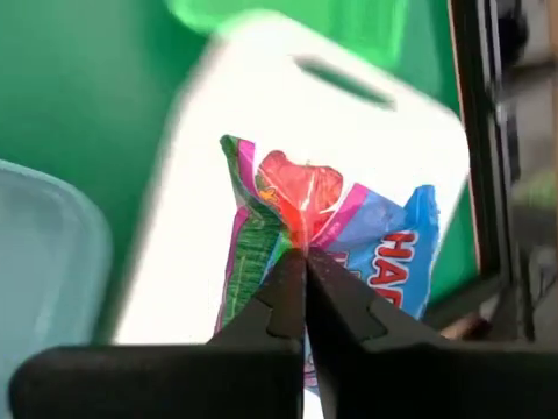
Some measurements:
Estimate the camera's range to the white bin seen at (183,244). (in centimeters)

21.3 cm.

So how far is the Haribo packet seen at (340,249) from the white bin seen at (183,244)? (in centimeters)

12.8 cm.

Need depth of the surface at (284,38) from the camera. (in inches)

5.9 in.

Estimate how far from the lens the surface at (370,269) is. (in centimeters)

11.2 cm.

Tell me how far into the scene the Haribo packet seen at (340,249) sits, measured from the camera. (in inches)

4.3 in.

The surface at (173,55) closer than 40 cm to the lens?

Yes.

